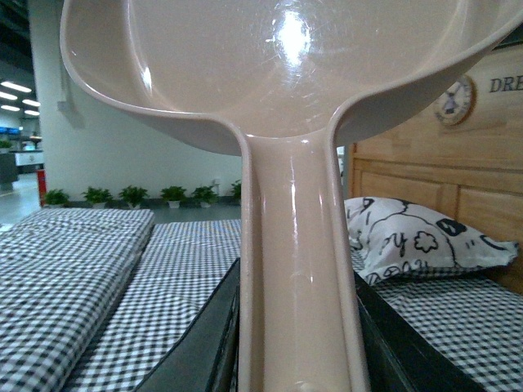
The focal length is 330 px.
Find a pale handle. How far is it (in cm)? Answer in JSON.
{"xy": [300, 334], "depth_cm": 7.9}
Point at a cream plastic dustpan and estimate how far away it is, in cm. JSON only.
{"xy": [273, 82], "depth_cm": 16.8}
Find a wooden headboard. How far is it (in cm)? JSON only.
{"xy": [460, 171], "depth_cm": 95.4}
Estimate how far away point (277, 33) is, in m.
0.175
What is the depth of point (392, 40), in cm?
15.9
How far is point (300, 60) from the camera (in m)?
0.168
